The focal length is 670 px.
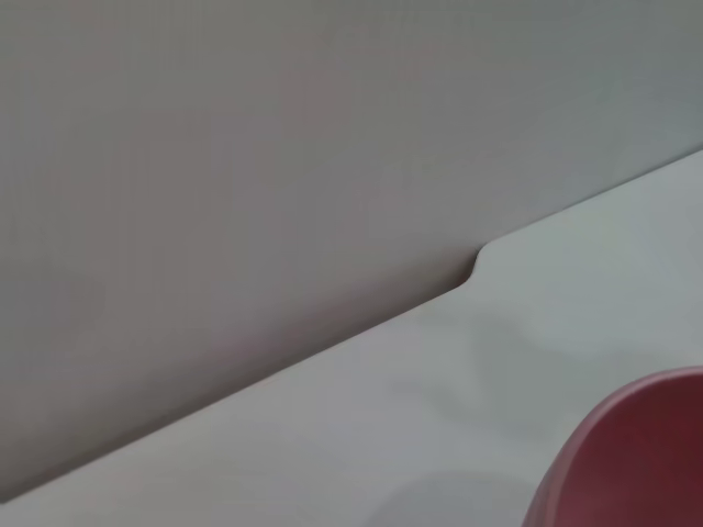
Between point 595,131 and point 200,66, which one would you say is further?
point 595,131

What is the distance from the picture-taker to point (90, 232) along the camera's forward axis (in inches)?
10.60

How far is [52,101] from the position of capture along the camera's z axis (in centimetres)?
22.8

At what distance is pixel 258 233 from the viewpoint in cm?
33.1

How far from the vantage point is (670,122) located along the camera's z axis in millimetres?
581

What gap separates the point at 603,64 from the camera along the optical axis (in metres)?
0.45

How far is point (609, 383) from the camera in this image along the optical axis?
0.40m

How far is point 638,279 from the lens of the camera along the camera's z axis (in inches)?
18.92

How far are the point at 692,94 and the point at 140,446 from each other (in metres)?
0.52

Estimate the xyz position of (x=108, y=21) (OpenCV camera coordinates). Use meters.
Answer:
(-0.078, -0.081, 0.224)

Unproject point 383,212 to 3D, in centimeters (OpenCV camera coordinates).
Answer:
(2.3, -3.1, 38.9)

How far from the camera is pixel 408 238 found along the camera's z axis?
1.386ft

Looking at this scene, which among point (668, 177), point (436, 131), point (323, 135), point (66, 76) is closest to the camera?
point (66, 76)

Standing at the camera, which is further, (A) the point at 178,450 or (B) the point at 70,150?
(A) the point at 178,450

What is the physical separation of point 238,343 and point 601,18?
293mm

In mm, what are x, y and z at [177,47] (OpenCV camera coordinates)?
(-61, -80, 245)

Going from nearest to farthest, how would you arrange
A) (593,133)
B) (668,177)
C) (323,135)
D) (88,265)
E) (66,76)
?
(66,76)
(88,265)
(323,135)
(593,133)
(668,177)

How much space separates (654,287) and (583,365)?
0.368 ft

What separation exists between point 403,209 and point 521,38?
0.11 m

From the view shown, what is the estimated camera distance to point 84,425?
13.08 inches

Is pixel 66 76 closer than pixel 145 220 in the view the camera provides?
Yes

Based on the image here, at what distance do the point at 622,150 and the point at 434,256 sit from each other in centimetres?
20.9

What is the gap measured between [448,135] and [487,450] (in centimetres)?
17.5
